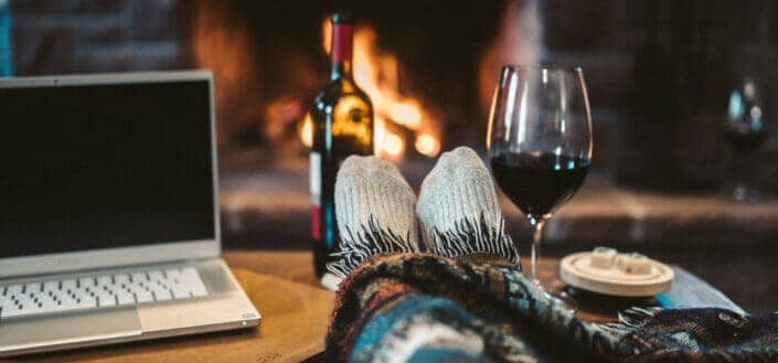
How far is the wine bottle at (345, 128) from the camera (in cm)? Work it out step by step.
Edge pixels: (333, 13), (333, 252)
Real size ≈ 25.4 cm
Size in the image = 252 - 13 = 239 px
Focal length ≈ 920 px
Distance = focal length × real size / size in the image = 920 × 25.4 / 239 = 97.8 cm
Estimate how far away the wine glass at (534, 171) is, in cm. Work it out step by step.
Edge pixels: (536, 64), (536, 280)
Real size ≈ 19.4 cm
Size in the image = 280 - 64 = 216 px
Distance = focal length × real size / size in the image = 920 × 19.4 / 216 = 82.6 cm
